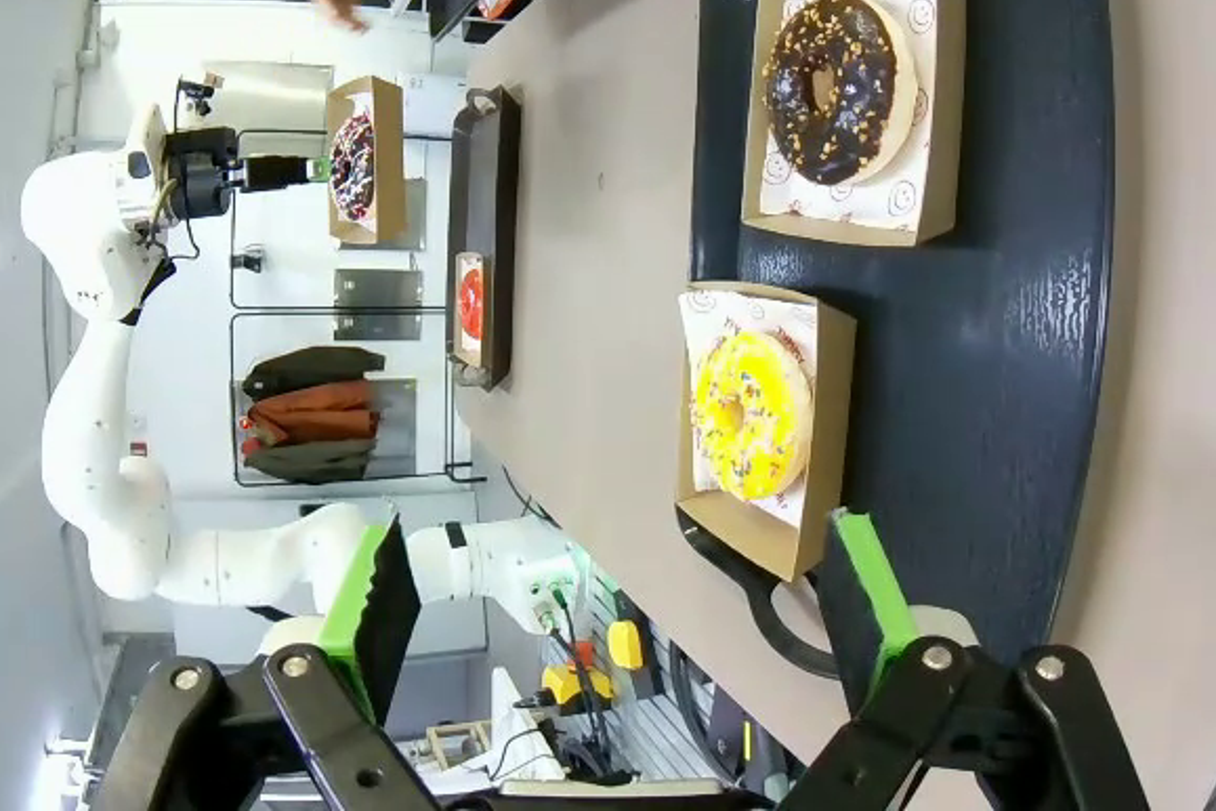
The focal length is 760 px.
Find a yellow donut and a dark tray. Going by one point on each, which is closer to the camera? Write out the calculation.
Yellow donut: pixel (752, 391), depth ≈ 39.9 cm
Dark tray: pixel (981, 322), depth ≈ 29.7 cm
Comparison: 29.7 < 39.9
Closer to the camera: dark tray
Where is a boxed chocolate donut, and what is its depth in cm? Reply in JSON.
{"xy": [366, 148], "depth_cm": 61.4}
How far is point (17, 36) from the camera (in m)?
2.655
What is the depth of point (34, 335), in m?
3.137
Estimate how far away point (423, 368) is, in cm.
443.0
